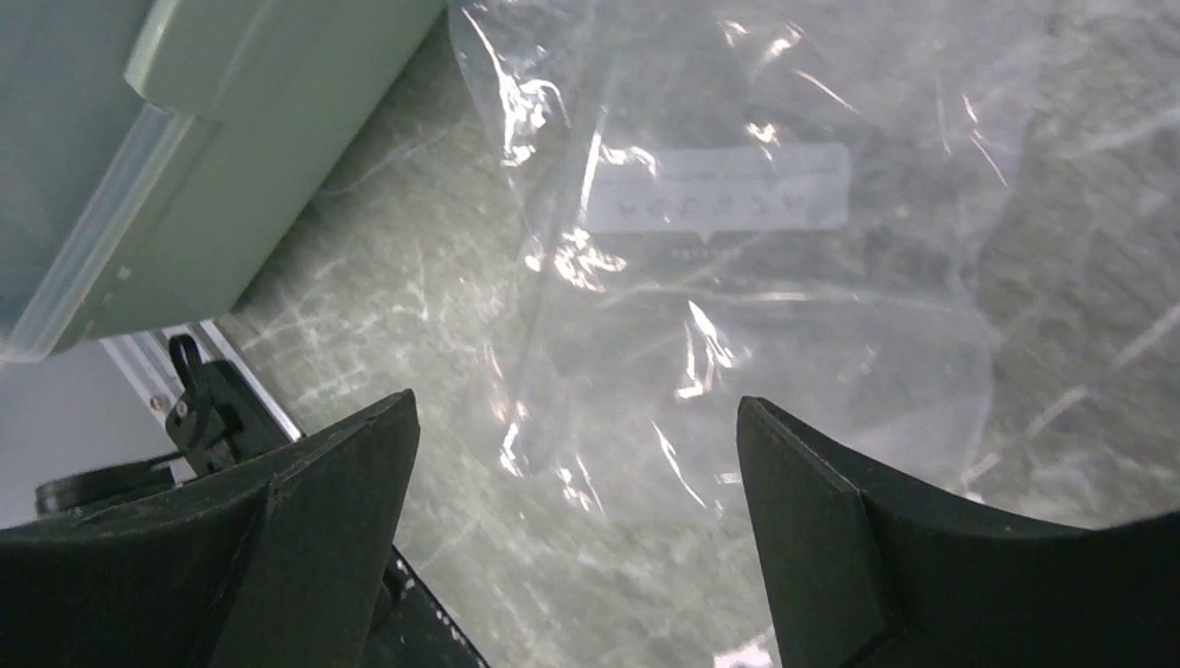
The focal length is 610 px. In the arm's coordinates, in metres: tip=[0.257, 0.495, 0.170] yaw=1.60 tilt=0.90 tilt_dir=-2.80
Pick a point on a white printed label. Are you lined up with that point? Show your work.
White printed label: pixel (772, 188)
Spot straight below the gripper: (705, 360)
Offset right in the image ≈ 0.030 m
Offset up in the image ≈ 0.080 m
Image right, in the arm's axes = (cos(yaw), sin(yaw)) = (cos(1.60), sin(1.60)) = (-0.029, 1.000)
Image up, in the arm's axes = (-sin(yaw), cos(yaw)) = (-1.000, -0.029)
Move = offset right × image right + offset up × image up = 0.030 × (-0.029, 1.000) + 0.080 × (-1.000, -0.029) = (-0.081, 0.028) m
New position = tip + move = (0.257, 0.495) + (-0.081, 0.028) = (0.176, 0.523) m
Distance to move = √((-0.081)² + 0.028²) = 0.086 m
Lined up (within 0.02 m)? 0.086 ≥ 0.02, so no
